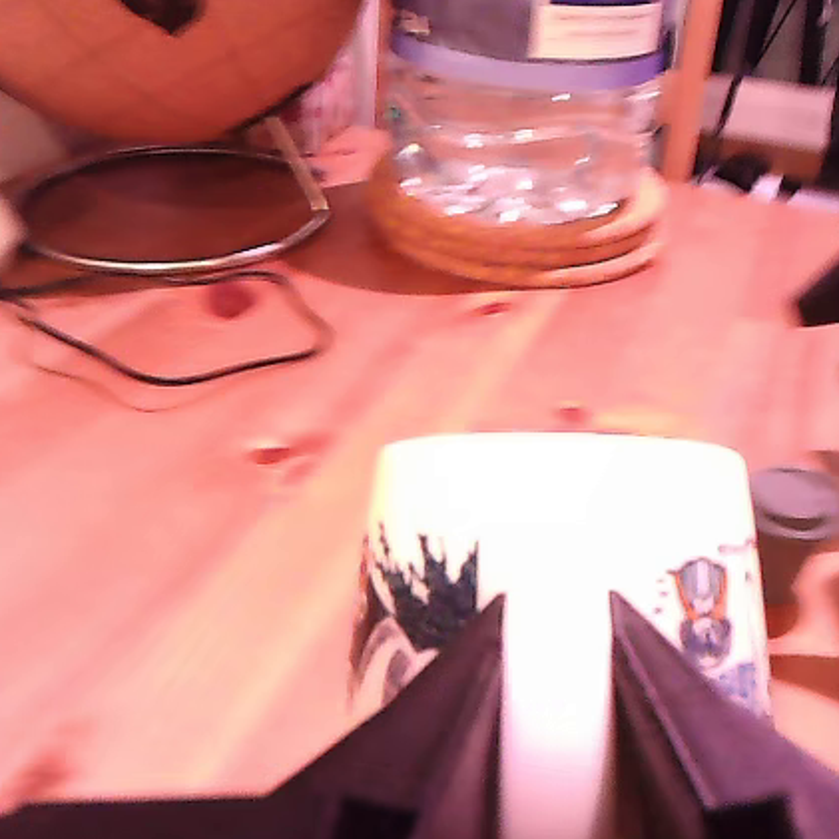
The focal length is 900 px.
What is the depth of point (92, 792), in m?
0.240
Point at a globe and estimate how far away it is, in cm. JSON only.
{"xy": [160, 38], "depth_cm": 41.7}
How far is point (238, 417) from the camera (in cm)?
39.0
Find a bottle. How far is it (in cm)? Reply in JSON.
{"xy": [527, 34], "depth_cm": 44.1}
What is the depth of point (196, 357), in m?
0.427
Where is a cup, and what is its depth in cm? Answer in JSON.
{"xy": [549, 521], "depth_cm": 13.8}
